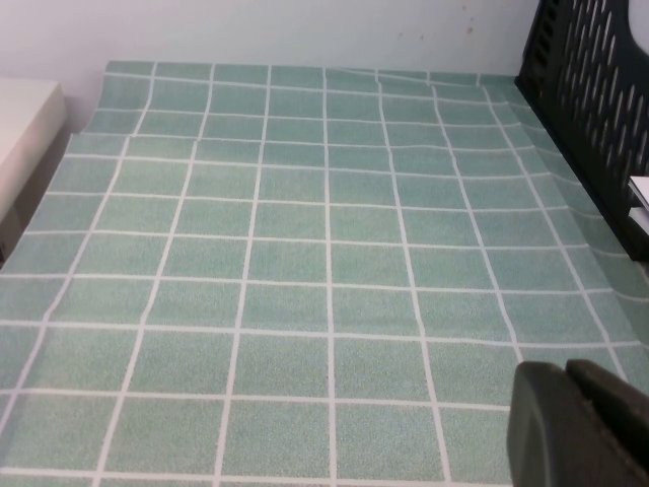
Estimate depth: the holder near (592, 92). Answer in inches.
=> 17.7 in
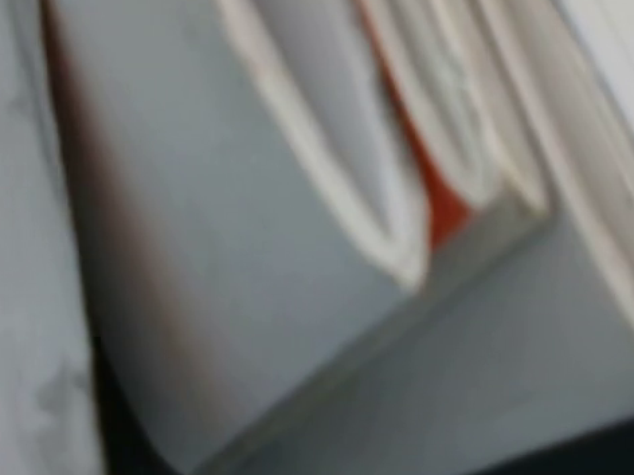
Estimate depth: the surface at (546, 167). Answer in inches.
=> 2.3 in
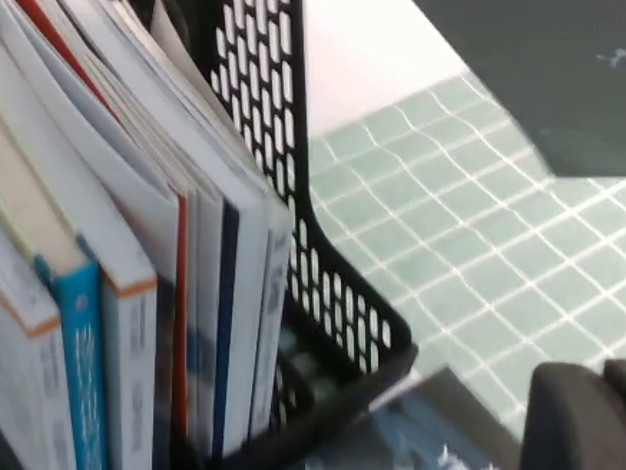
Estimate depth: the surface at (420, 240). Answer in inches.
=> 30.0 in
